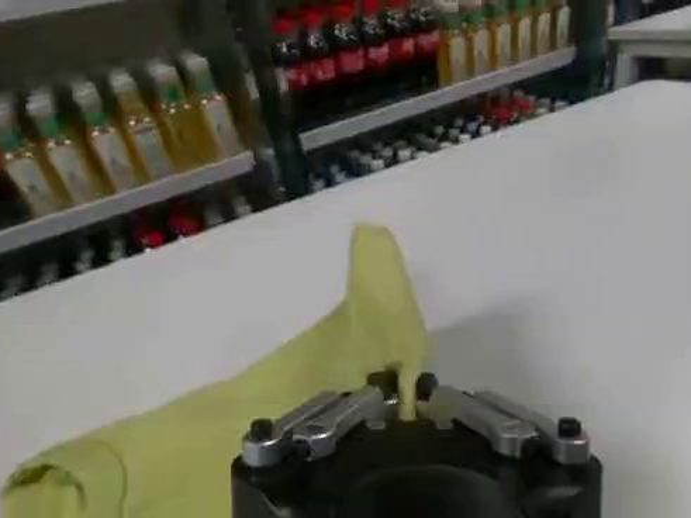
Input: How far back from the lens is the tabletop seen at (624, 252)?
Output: roughly 36.6 centimeters
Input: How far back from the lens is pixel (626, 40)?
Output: roughly 114.8 centimeters
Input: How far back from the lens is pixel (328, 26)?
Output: roughly 105.5 centimeters
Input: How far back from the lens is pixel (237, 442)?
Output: roughly 27.5 centimeters
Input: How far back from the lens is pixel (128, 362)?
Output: roughly 36.7 centimeters
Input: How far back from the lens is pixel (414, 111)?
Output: roughly 116.4 centimeters
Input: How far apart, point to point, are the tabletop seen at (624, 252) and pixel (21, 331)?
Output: roughly 53.4 centimeters
